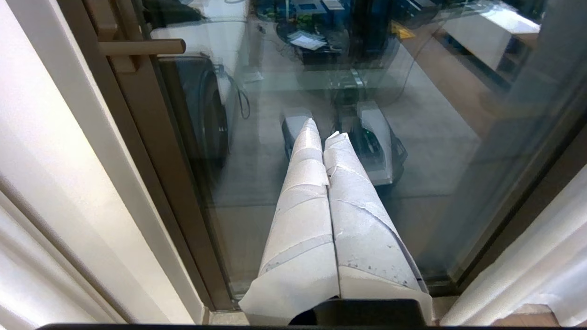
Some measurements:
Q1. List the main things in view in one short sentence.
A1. There is a glass pane in a brown frame with a handle, pale curtains on both sides, and two gripper fingers wrapped in white material.

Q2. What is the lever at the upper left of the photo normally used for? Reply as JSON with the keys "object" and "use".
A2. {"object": "handle", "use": "opening and closing the door or window"}

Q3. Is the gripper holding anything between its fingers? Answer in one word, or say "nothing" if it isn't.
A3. Nothing

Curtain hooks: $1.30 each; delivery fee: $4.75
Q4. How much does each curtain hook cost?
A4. $1.30 each

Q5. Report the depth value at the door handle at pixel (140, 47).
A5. 458 mm

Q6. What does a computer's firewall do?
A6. Blocks unwanted network traffic

